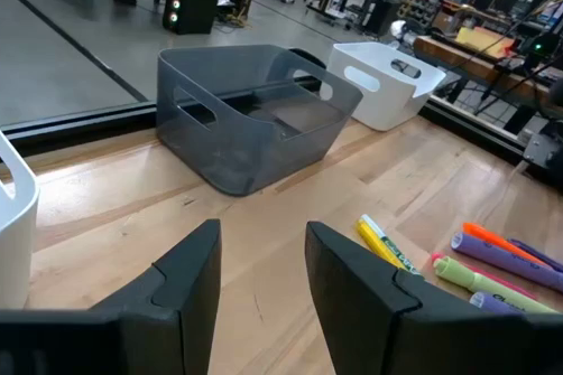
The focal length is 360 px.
side shift to align with the yellow marker at (386,244) (centimeters; use signs: + is left): -11.9
TCP to the yellow marker at (386,244) along tool axis (centimeters): 17.9
